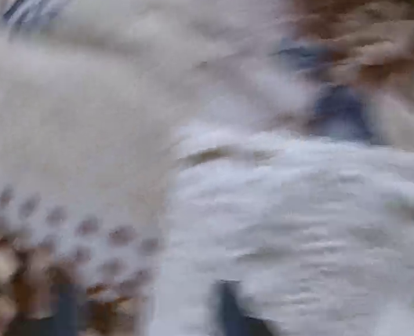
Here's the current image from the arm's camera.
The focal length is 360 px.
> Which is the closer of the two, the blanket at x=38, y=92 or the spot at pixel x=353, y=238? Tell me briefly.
The spot at pixel x=353, y=238 is nearer the lens.
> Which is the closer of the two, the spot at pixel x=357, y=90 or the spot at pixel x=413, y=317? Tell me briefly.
The spot at pixel x=413, y=317 is nearer the lens.
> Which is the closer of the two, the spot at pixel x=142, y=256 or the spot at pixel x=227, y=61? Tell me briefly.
The spot at pixel x=142, y=256 is nearer the lens.
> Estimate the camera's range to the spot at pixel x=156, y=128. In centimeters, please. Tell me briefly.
It's 21.8 cm away.
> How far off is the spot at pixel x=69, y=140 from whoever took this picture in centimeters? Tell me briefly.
21.1 cm from the camera.
